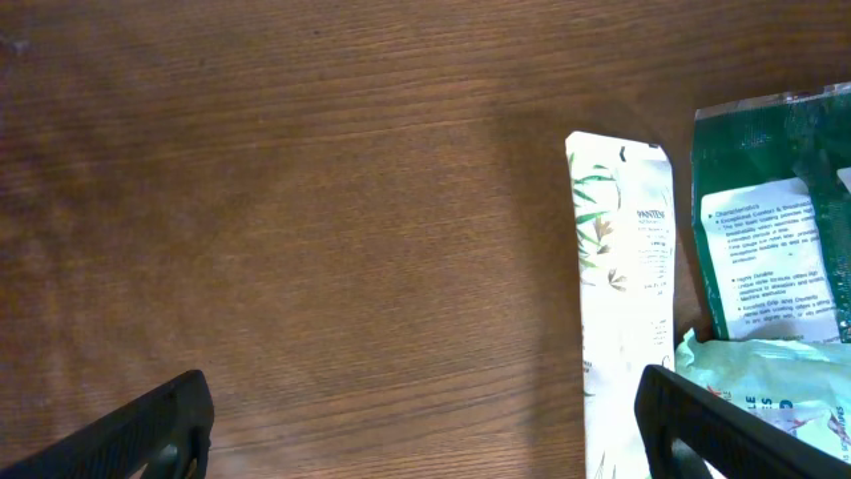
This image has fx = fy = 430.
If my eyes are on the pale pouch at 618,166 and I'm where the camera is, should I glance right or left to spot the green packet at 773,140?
Right
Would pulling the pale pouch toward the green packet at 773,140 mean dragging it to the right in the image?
Yes
